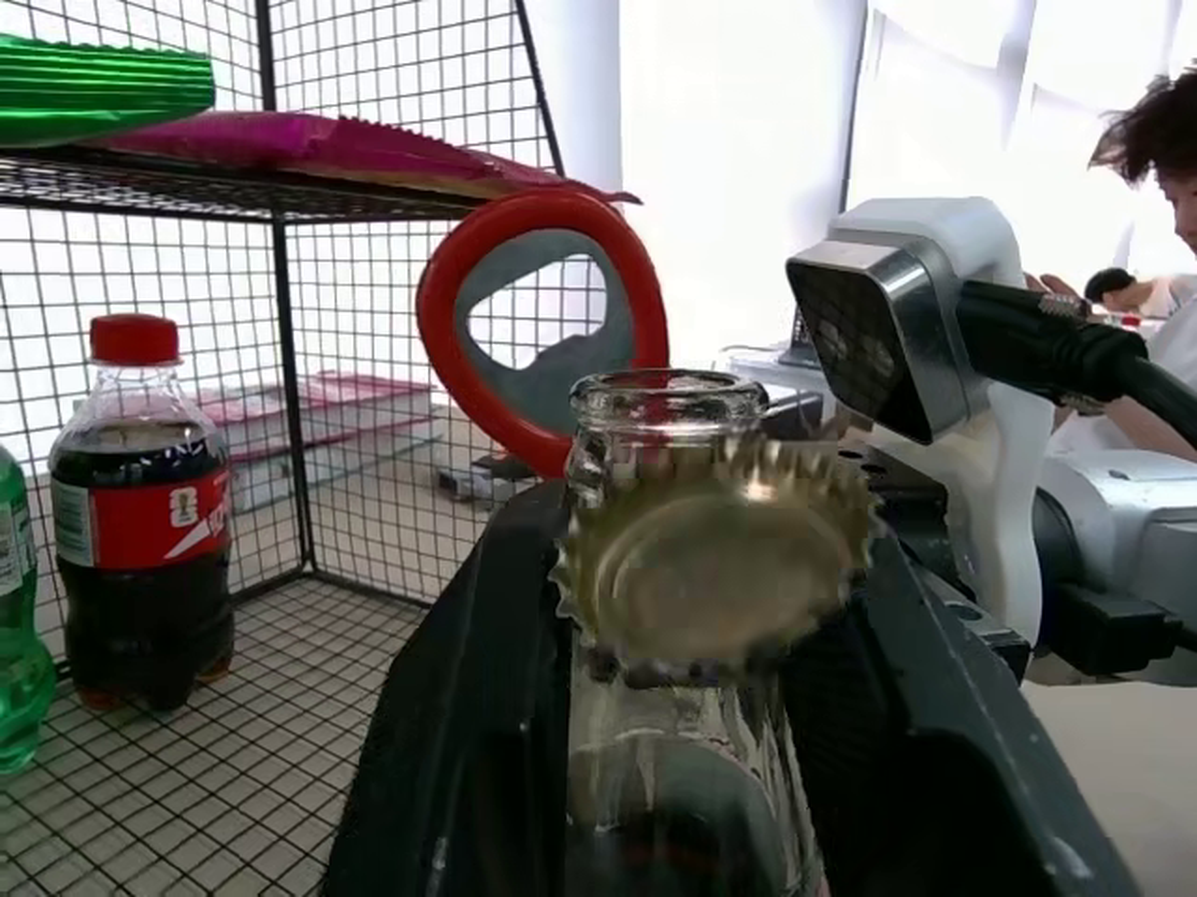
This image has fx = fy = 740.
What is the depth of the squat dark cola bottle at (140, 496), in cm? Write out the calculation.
Real size ≈ 15.2 cm
Endpoints: (136, 314), (146, 699)
Size in the image = √((146 - 136)² + (699 - 314)²) = 385 px
Depth = focal length · real size / size in the image = 740 · 15.2 / 385 = 29.2 cm
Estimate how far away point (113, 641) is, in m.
0.283
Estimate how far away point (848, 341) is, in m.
0.154
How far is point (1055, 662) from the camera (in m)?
0.168
